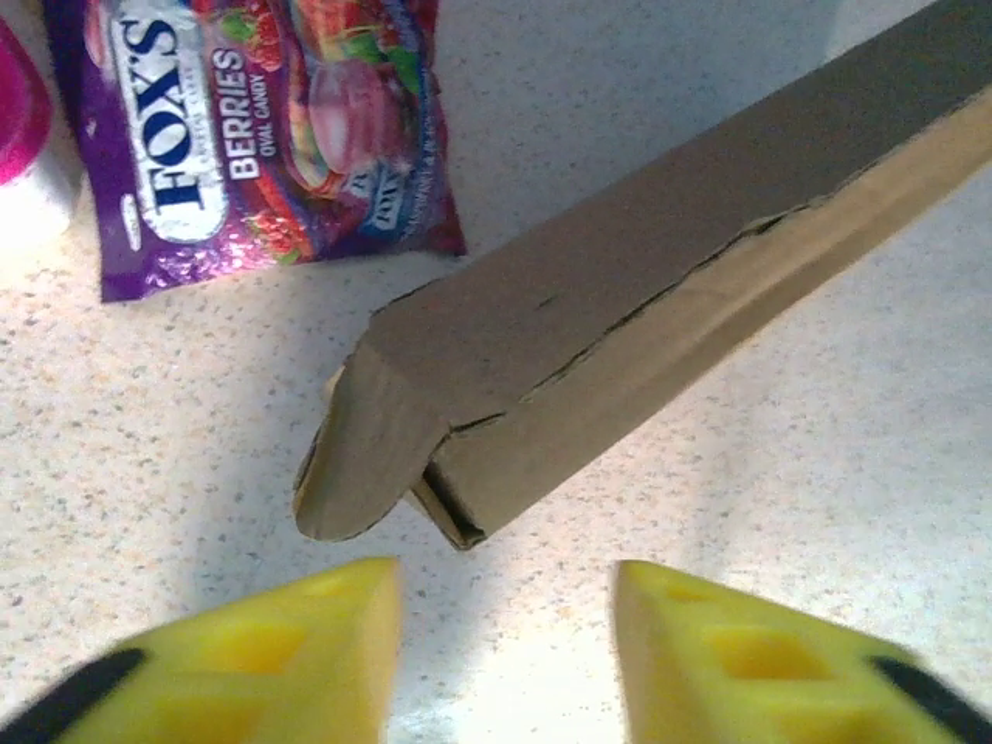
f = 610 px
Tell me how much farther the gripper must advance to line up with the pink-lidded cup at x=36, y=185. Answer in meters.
0.146m
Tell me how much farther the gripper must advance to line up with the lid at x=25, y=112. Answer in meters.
0.118m
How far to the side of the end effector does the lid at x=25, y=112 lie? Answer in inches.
5.5in to the left
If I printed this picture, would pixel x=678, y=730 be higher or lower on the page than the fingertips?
Lower
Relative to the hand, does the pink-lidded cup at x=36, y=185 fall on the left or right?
Left
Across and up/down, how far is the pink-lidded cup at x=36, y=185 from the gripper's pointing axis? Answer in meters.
0.166m to the left and 0.036m up
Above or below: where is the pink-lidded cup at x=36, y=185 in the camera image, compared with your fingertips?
Above
